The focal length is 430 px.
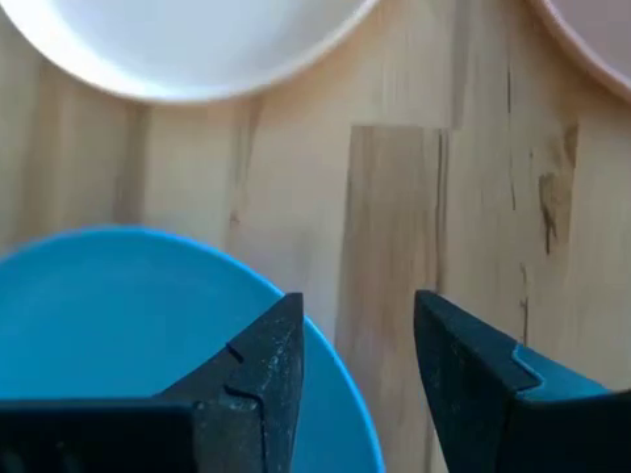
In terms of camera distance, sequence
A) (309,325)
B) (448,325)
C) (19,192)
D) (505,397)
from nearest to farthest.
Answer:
1. (505,397)
2. (448,325)
3. (309,325)
4. (19,192)

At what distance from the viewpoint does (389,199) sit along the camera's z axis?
6.89 inches

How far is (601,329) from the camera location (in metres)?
0.16

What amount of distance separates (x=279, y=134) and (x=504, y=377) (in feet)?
0.46

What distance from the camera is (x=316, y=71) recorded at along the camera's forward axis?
17.8 cm

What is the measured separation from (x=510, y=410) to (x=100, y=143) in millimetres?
193

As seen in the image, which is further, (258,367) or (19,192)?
(19,192)

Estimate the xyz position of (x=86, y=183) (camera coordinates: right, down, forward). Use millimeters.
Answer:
(-104, -24, 194)

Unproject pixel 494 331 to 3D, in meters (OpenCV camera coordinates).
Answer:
(0.034, 0.018, 0.081)

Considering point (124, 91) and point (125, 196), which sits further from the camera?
point (125, 196)

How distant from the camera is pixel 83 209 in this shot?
0.19 meters

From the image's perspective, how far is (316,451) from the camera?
0.17 metres

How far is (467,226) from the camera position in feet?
0.56

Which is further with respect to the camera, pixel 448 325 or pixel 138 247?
pixel 138 247

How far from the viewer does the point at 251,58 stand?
0.18m

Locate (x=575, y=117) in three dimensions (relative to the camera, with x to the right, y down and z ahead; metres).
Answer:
(0.101, -0.046, 0.164)

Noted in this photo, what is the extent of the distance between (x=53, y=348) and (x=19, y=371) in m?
0.02

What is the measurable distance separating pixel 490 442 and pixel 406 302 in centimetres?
10.8

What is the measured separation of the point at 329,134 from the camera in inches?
7.00

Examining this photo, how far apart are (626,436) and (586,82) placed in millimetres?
163

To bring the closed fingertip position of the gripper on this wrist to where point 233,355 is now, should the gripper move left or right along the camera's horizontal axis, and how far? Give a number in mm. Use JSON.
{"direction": "left", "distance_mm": 25}

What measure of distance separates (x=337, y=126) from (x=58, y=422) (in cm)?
15.8

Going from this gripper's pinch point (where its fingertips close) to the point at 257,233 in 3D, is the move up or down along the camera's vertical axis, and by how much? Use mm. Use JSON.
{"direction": "up", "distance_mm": 20}

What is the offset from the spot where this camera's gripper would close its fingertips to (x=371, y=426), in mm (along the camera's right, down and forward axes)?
(7, 47, 37)

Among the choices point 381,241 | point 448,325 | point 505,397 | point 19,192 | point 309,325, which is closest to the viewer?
point 505,397

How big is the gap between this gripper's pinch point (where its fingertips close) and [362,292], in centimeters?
6.9

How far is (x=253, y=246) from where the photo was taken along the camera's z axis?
184 millimetres
